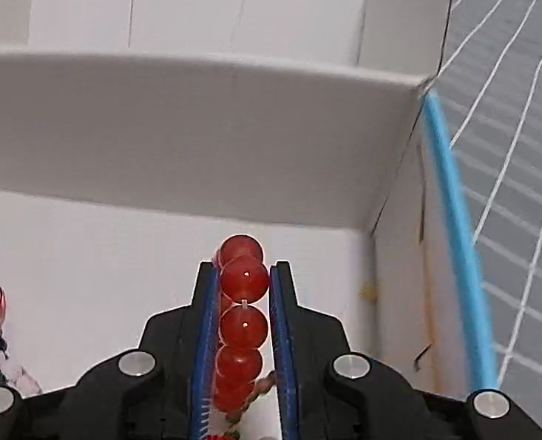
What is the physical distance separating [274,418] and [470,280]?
12.7 centimetres

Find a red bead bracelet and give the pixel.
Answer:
[240,323]

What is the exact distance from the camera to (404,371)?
190 mm

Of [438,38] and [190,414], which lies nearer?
[190,414]

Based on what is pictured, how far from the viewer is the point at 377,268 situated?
0.268m

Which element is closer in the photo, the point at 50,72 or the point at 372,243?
the point at 50,72

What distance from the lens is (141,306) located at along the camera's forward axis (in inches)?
9.76

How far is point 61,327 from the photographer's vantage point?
235 millimetres

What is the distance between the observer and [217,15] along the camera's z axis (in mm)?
391

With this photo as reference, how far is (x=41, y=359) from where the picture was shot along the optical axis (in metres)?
0.222

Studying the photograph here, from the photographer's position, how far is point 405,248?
0.213 meters

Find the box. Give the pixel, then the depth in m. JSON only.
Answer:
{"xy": [155, 105], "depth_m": 0.216}

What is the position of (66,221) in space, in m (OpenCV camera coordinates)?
(-0.133, 0.003, 0.276)

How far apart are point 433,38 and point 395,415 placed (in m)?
0.190

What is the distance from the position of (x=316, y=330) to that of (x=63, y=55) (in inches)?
7.09

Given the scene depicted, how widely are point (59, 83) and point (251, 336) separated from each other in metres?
0.170

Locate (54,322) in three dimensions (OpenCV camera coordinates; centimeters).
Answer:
(-12.2, 6.2, 23.6)

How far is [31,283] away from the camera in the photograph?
24.8 cm

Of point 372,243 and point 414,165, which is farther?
point 372,243
